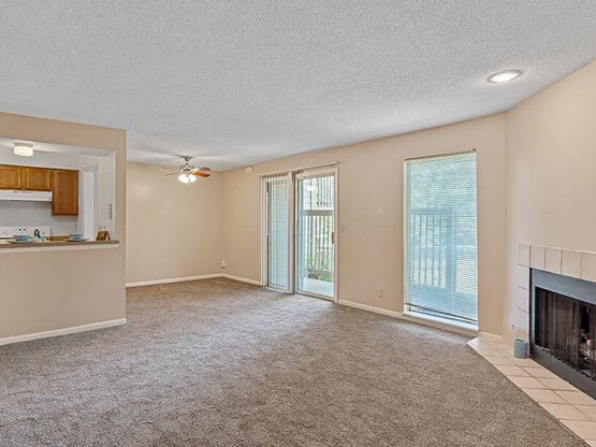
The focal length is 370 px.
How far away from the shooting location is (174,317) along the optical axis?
15.7 ft

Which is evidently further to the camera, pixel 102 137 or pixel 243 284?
pixel 243 284

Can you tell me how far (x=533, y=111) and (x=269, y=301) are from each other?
164 inches

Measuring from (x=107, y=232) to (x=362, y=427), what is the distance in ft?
12.5

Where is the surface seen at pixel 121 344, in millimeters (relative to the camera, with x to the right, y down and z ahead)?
(-1820, 1247, 3731)

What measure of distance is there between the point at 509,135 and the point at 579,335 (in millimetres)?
1947

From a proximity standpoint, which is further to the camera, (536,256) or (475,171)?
(475,171)

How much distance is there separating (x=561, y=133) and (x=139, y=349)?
13.7ft

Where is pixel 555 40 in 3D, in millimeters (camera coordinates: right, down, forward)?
(1582, -1128, 2365)

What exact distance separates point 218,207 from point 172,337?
4.54 m

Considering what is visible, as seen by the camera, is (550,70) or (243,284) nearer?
(550,70)

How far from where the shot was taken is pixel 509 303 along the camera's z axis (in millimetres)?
3836

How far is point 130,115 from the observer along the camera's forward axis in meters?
3.87

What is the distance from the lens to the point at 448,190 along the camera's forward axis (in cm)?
445

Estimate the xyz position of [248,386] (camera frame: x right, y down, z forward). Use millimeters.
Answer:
(-380, 1242, 2810)

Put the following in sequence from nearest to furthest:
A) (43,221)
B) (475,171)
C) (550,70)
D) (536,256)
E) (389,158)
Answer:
(550,70) → (536,256) → (475,171) → (389,158) → (43,221)

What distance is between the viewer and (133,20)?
2.03 meters

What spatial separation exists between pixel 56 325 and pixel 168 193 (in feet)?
12.6

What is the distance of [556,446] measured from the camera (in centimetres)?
218

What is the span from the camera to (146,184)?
711 cm

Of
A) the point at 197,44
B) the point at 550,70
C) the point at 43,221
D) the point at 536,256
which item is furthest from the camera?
the point at 43,221

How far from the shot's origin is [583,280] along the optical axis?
2.82 metres

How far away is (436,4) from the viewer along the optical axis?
76.2 inches
